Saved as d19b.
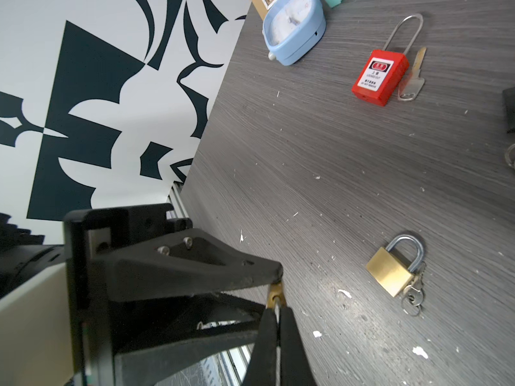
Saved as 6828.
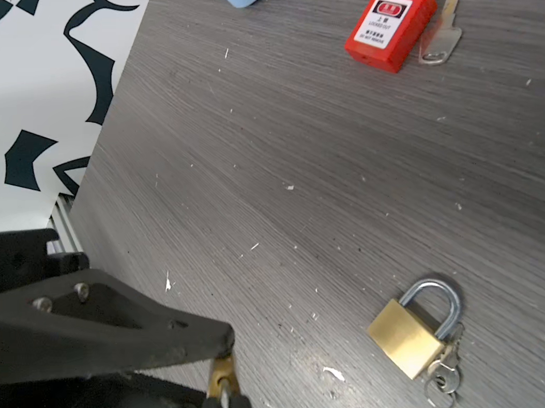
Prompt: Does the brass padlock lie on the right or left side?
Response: right

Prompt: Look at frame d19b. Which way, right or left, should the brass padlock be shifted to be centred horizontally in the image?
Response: left

